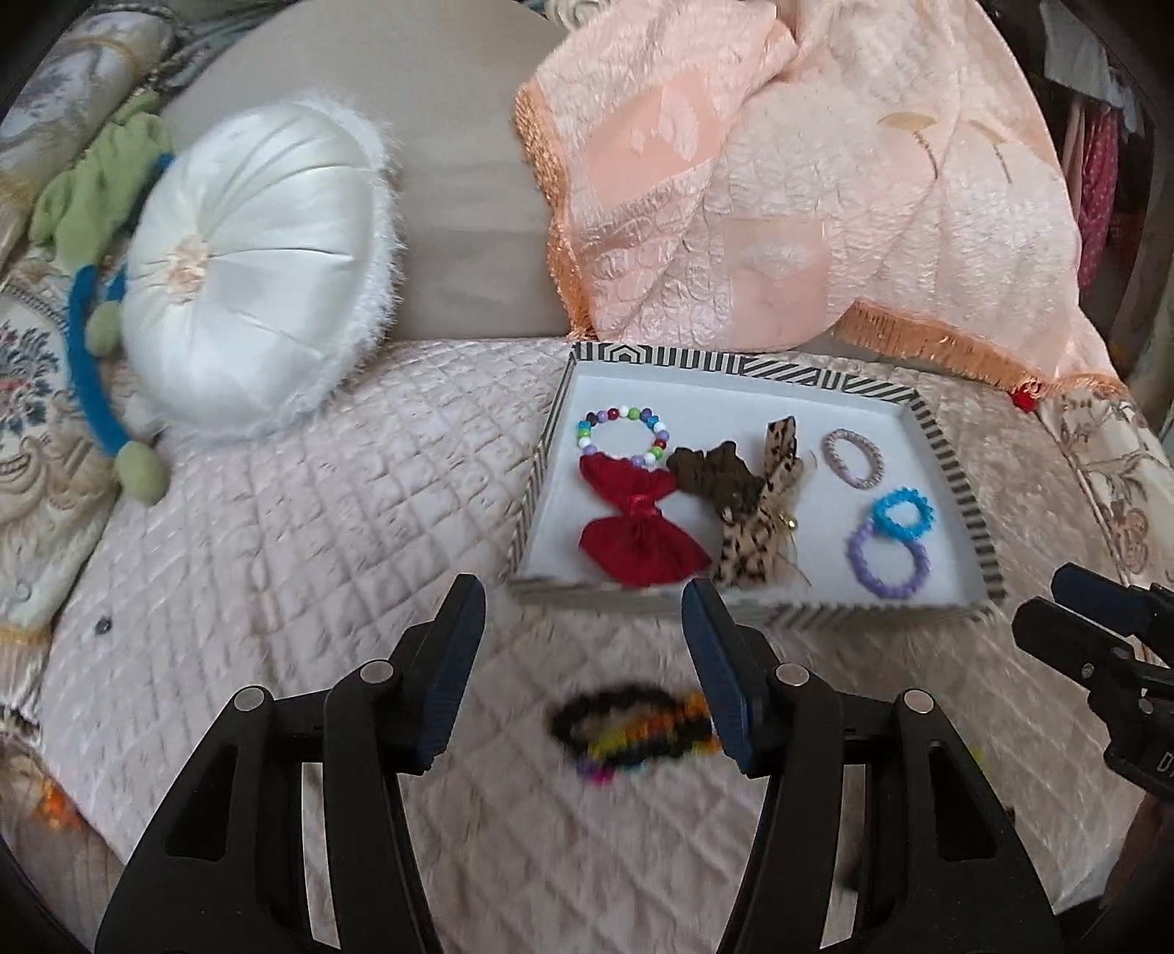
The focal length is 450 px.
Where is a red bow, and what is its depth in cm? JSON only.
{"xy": [639, 533], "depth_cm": 25.6}
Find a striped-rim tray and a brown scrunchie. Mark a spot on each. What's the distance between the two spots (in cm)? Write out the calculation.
Striped-rim tray: at (947, 470), depth ≈ 28.6 cm
Brown scrunchie: at (709, 474), depth ≈ 29.2 cm
Gap across the image ≈ 22.0 cm
Depth gap = 29.2 - 28.6 = 0.6 cm
Distance = √(gap across the image² + depth gap²) = √(22.0² + 0.6²) = 22.0 cm
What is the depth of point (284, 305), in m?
0.310
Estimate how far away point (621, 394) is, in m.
0.380
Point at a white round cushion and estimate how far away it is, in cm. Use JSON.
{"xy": [257, 272], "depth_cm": 29.2}
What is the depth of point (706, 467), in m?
0.298
